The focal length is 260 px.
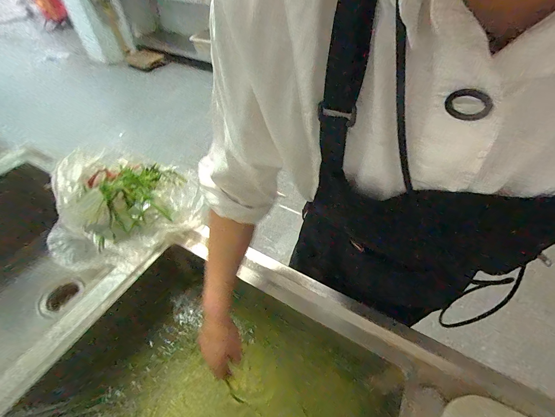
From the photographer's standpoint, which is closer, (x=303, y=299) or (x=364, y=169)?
(x=364, y=169)

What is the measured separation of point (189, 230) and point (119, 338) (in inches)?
9.76

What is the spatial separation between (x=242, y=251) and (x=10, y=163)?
2.558 feet

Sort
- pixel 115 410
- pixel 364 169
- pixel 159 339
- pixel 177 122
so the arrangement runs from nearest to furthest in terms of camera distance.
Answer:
pixel 364 169, pixel 115 410, pixel 159 339, pixel 177 122

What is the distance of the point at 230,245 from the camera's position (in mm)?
474

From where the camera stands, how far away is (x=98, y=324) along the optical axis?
487mm

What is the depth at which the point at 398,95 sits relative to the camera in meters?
0.177

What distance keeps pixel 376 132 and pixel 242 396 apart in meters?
0.544

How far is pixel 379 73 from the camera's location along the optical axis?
17.7 centimetres

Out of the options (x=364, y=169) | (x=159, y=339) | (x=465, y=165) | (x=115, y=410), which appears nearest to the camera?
(x=465, y=165)

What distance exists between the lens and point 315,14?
0.175 metres

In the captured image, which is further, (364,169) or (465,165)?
(364,169)

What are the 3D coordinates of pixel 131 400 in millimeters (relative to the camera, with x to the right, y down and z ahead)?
(-268, 351, 483)

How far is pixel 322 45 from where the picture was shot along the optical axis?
18.6cm

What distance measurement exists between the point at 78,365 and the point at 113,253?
0.210 m

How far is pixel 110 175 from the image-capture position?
70.6cm

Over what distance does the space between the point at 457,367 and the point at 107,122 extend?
55.50 inches

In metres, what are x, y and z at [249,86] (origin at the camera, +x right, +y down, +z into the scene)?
(-0.024, -0.102, 0.220)

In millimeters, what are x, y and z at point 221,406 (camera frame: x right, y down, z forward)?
(-106, 371, 494)

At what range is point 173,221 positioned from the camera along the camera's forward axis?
59.5 cm

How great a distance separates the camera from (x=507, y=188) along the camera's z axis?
190 mm

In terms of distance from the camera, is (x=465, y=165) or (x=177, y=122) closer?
(x=465, y=165)

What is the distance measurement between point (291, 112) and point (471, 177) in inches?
5.72
